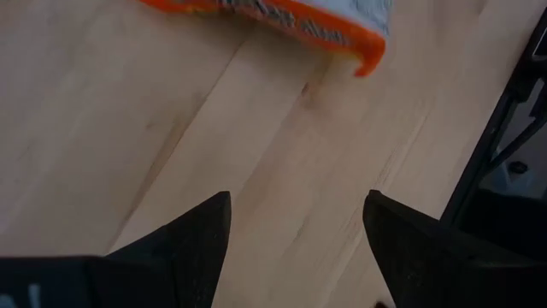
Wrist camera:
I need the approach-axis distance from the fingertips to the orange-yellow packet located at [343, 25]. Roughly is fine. 5 cm ahead.
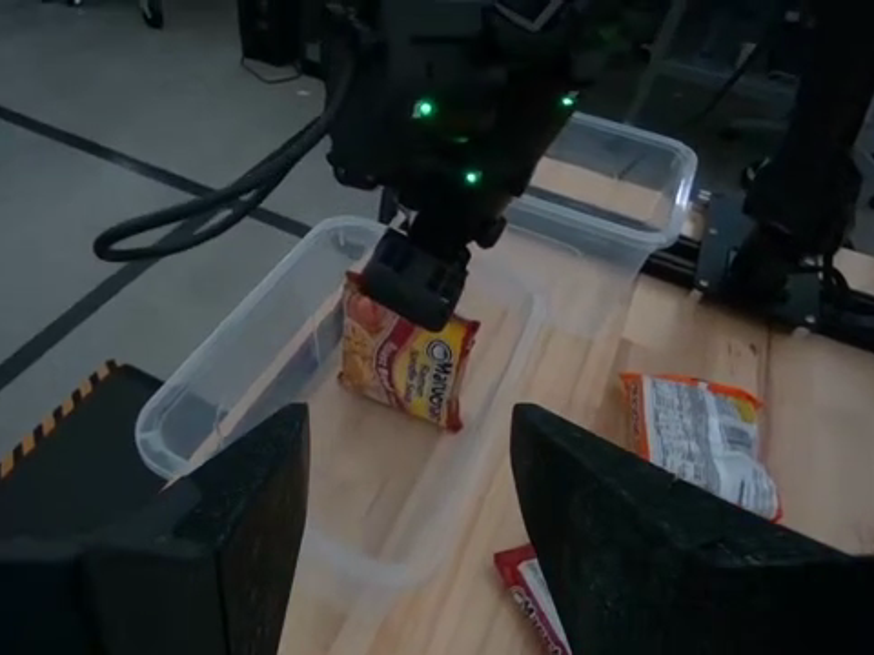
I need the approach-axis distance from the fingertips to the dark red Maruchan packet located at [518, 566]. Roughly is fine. 24 cm ahead.
